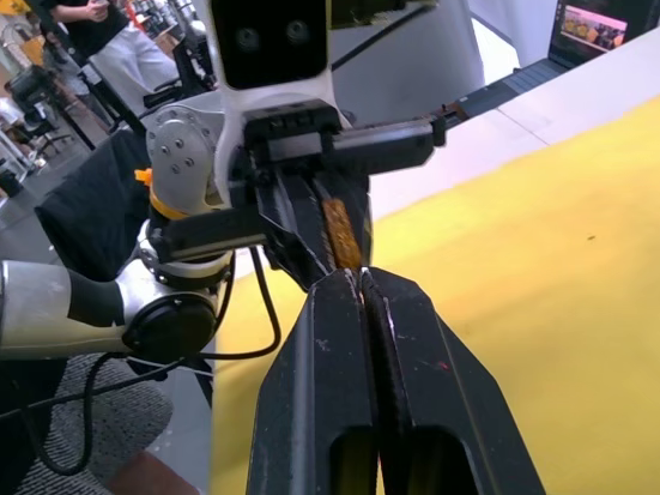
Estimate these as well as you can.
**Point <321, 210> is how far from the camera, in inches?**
5.8 inches

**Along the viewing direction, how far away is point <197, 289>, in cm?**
35.0 centimetres

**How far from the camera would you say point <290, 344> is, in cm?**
7.1 centimetres

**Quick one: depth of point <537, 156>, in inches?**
19.8 inches

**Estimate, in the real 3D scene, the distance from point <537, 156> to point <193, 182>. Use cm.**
37.9 centimetres

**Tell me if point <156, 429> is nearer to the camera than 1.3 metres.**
yes

